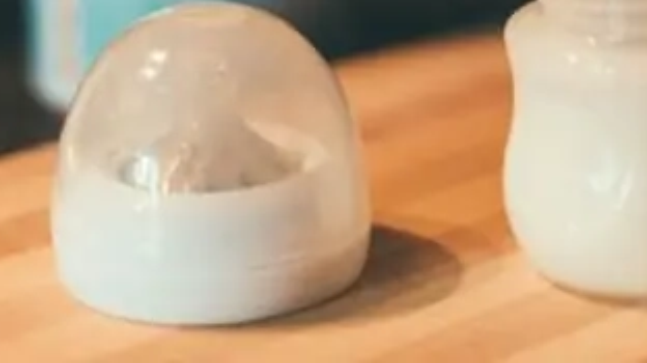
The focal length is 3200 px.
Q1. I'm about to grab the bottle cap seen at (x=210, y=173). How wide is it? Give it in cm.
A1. Maybe 8.2 centimetres.

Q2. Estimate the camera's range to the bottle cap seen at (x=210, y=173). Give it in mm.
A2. Approximately 818 millimetres.

